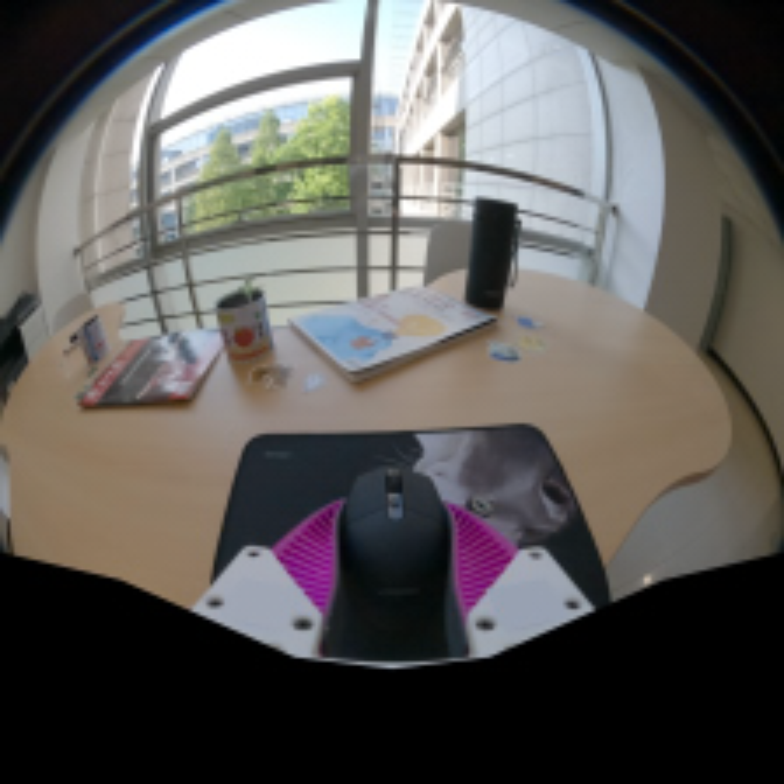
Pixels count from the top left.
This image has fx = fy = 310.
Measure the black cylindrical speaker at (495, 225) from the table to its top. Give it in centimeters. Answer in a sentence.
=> It's 19.6cm tall.
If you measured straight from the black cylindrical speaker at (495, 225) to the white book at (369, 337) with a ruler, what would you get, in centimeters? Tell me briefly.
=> Roughly 29.7cm in a straight line.
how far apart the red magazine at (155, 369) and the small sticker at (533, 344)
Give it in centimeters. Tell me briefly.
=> Straight line: 59.7cm.
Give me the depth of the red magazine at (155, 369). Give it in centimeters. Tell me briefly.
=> Depth: 36.6cm.
